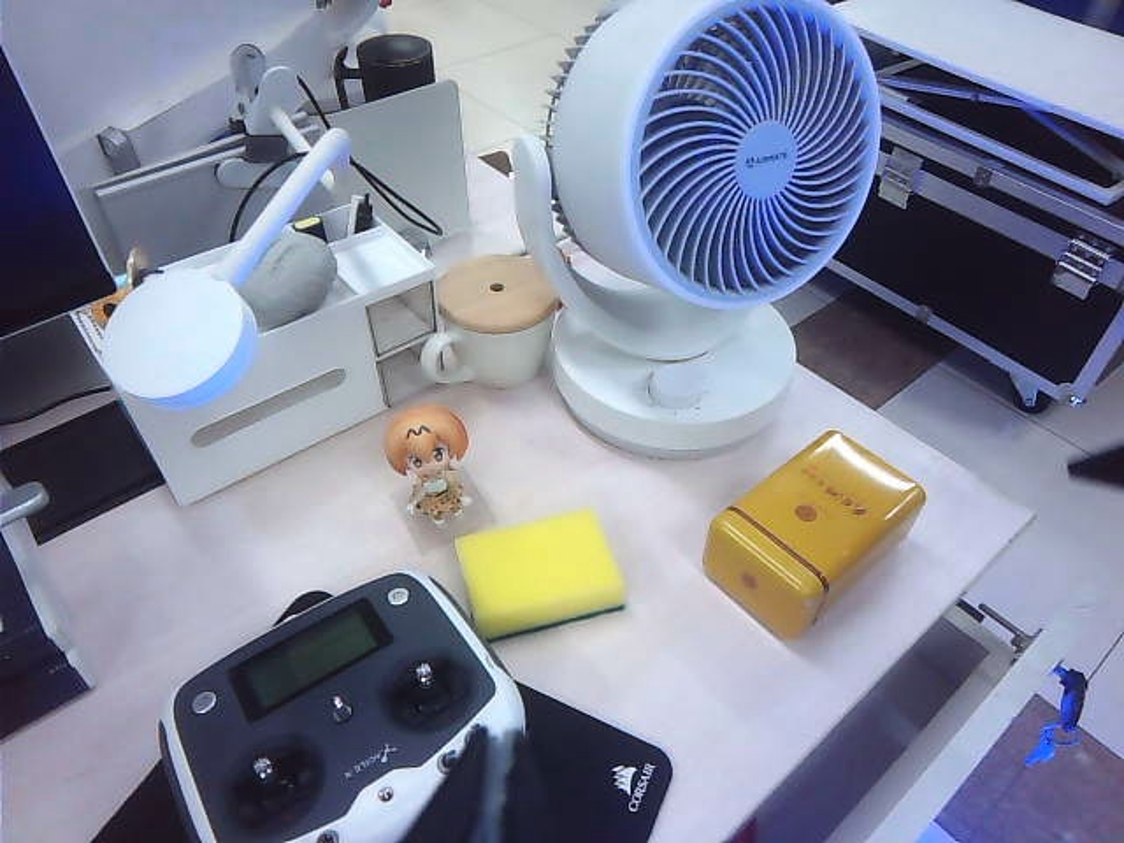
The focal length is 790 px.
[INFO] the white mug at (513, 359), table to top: 0.058 metres
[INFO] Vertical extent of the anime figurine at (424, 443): 0.096 metres
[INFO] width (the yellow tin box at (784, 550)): 0.084 metres
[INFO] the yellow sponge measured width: 0.097 metres
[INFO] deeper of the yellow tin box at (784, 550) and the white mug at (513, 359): the white mug
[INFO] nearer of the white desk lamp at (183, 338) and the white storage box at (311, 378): the white desk lamp
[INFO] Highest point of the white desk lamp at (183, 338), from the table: 0.280 metres
